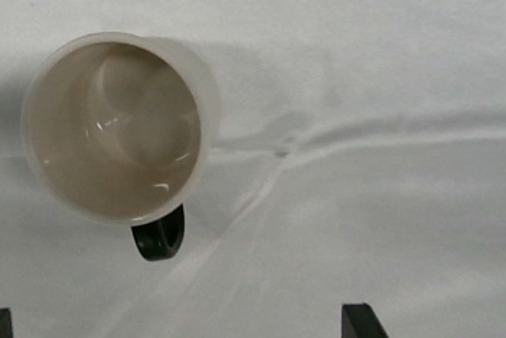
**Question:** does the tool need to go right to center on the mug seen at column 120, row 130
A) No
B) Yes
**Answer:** A

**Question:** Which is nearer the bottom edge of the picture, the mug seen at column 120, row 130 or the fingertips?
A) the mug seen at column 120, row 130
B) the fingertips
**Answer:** B

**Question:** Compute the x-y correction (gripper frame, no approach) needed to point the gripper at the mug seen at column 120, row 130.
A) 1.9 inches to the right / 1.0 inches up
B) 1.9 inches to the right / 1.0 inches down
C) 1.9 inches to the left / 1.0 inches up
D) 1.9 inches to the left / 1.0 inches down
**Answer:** C

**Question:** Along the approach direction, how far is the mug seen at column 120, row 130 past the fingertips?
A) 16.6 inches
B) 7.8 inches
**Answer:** B

